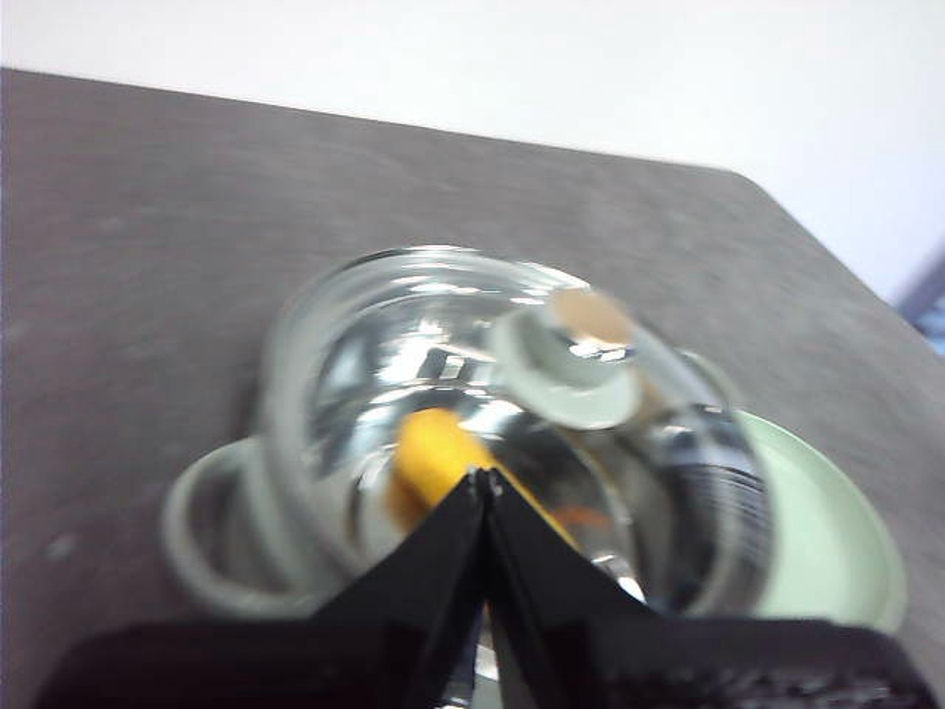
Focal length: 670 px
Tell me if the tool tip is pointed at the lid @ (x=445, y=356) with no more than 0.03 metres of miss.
No.

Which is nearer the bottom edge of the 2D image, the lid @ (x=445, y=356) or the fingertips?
The fingertips.

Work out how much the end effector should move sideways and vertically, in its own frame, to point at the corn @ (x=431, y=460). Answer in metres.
Left by 0.022 metres / down by 0.072 metres.

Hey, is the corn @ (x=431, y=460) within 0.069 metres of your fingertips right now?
No.

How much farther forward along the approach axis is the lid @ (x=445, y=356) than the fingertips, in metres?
About 0.248 metres.

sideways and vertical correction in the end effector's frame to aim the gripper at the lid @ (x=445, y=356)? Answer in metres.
Left by 0.022 metres / down by 0.065 metres.

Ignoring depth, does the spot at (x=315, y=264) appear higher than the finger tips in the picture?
Yes.

